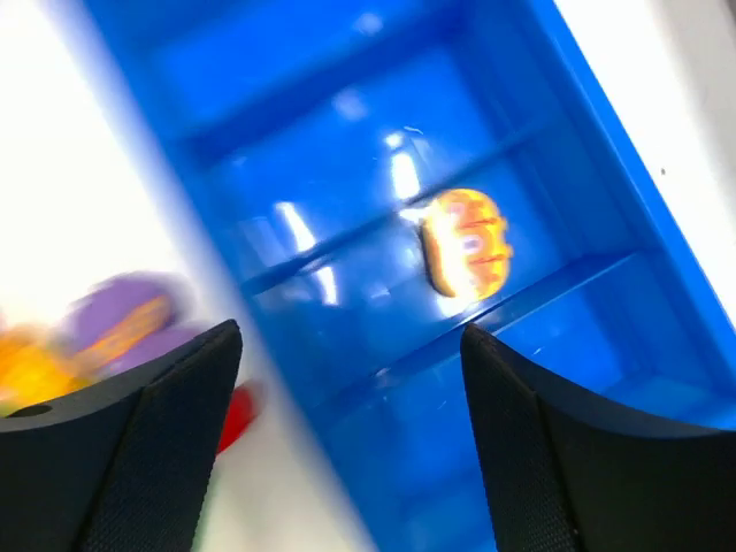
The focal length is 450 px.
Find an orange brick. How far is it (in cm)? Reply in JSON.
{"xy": [466, 242], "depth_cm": 26.1}
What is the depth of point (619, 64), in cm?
30.2
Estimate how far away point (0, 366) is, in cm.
26.0
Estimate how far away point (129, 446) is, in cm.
8.1
